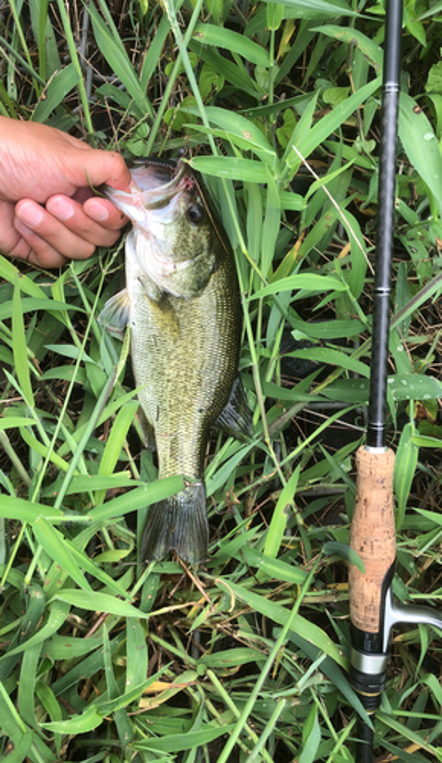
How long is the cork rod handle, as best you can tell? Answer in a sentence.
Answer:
At its longest, the cork rod handle measures roughly 110 mm.
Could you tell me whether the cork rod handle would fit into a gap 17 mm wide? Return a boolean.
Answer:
false
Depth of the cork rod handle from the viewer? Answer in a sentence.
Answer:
From the viewpoint of this photo, the cork rod handle is 367 mm away.
